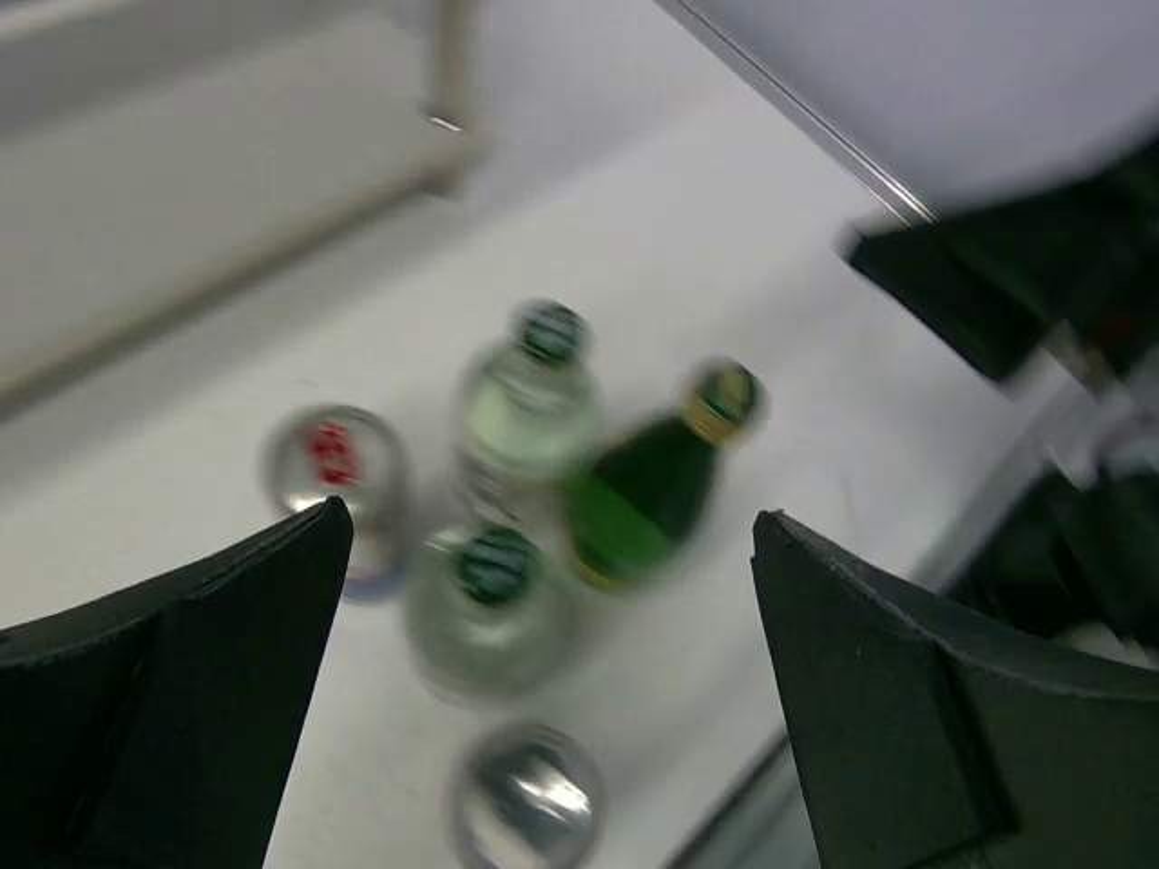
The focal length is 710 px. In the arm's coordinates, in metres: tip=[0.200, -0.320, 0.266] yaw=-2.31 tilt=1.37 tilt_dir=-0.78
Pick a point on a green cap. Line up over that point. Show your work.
Green cap: at (497, 565)
Going straight down, the gripper lands at: (487, 644)
Gap right in the picture ≈ -0.002 m
Gap up in the picture ≈ 0.016 m
Picture right, in the arm's axes = (cos(yaw), sin(yaw)) = (cos(-2.31), sin(-2.31)) = (-0.674, -0.739)
Picture up, in the arm's axes = (-sin(yaw), cos(yaw)) = (0.739, -0.674)
Move = gap right × picture right + gap up × picture up = -0.002 × (-0.674, -0.739) + 0.016 × (0.739, -0.674) = (0.013, -0.009) m
Target = tip + move = (0.200, -0.320) + (0.013, -0.009) = (0.213, -0.329) m
Distance to move = √(0.013² + (-0.009)²) = 0.016 m
Already lined up (within 0.02 m)? 0.016 < 0.02, so yes
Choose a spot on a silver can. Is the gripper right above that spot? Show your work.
Silver can: at (339, 451)
Going straight down, the gripper lands at: (487, 644)
Gap right in the picture ≈ -0.062 m
Gap up in the picture ≈ 0.067 m
Picture right, in the arm's axes = (cos(yaw), sin(yaw)) = (cos(-2.31), sin(-2.31)) = (-0.674, -0.739)
Picture up, in the arm's axes = (-sin(yaw), cos(yaw)) = (0.739, -0.674)
Move = gap right × picture right + gap up × picture up = -0.062 × (-0.674, -0.739) + 0.067 × (0.739, -0.674) = (0.091, 0.001) m
Target = tip + move = (0.200, -0.320) + (0.091, 0.001) = (0.291, -0.319) m
Distance to move = √(0.091² + 0.001²) = 0.091 m
Lined up (within 0.02 m)? 0.091 ≥ 0.02, so no
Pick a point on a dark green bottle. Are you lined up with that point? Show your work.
Dark green bottle: at (638, 502)
Going straight down, the gripper lands at: (487, 644)
Gap right in the picture ≈ 0.062 m
Gap up in the picture ≈ 0.067 m
Picture right, in the arm's axes = (cos(yaw), sin(yaw)) = (cos(-2.31), sin(-2.31)) = (-0.674, -0.739)
Picture up, in the arm's axes = (-sin(yaw), cos(yaw)) = (0.739, -0.674)
Move = gap right × picture right + gap up × picture up = 0.062 × (-0.674, -0.739) + 0.067 × (0.739, -0.674) = (0.008, -0.091) m
Target = tip + move = (0.200, -0.320) + (0.008, -0.091) = (0.208, -0.411) m
Distance to move = √(0.008² + (-0.091)²) = 0.091 m
Lined up (within 0.02 m)? 0.091 ≥ 0.02, so no
